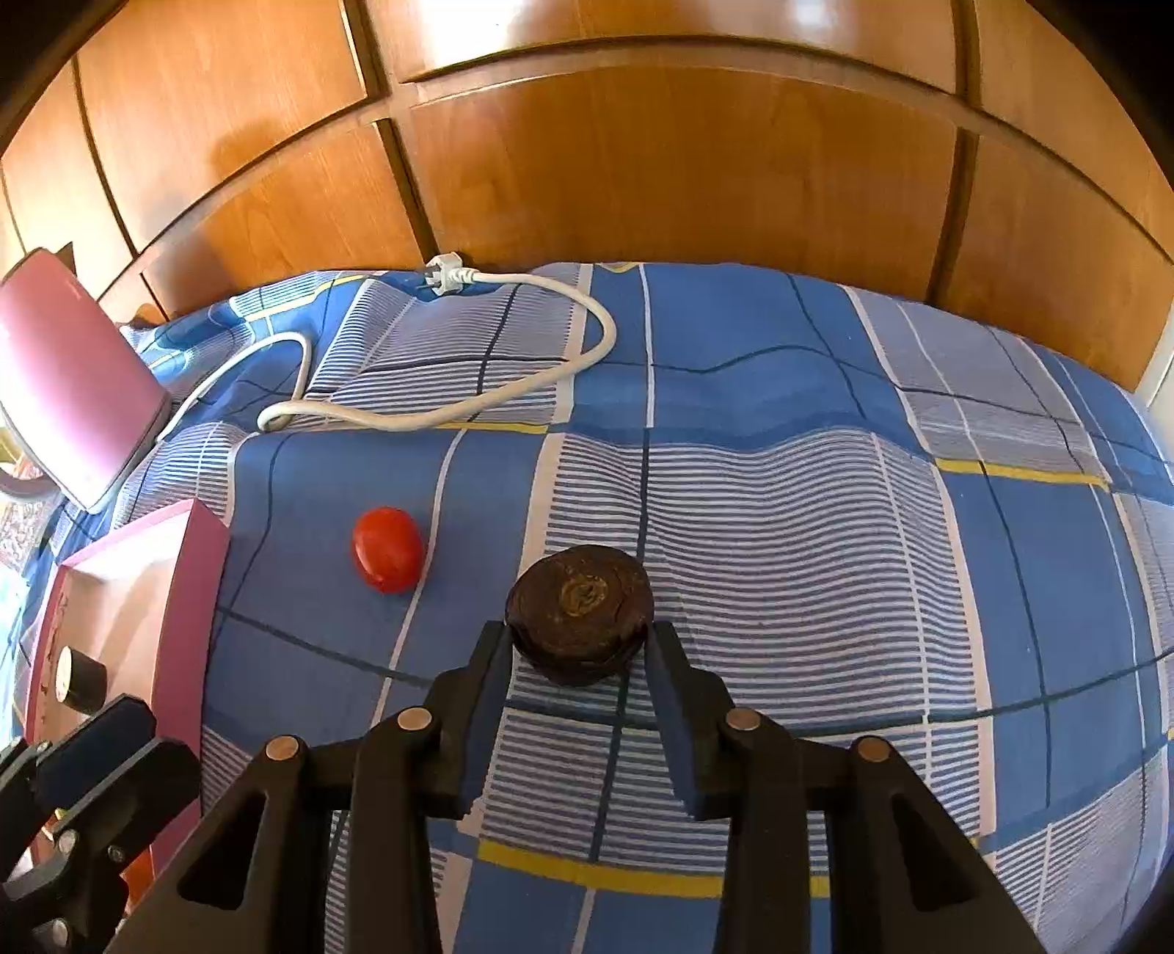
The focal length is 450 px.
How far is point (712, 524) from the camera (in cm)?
15.0
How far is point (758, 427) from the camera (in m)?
0.17
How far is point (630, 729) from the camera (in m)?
0.12
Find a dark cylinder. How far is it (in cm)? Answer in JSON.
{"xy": [580, 607], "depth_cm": 11.4}
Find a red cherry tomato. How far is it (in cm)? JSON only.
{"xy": [385, 541], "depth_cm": 14.3}
